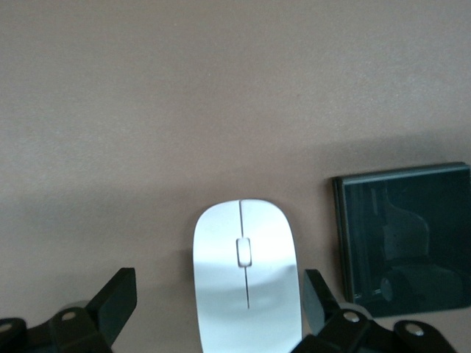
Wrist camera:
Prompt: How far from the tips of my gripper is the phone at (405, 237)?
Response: 4.3 inches

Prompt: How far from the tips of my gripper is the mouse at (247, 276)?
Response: 0.9 inches

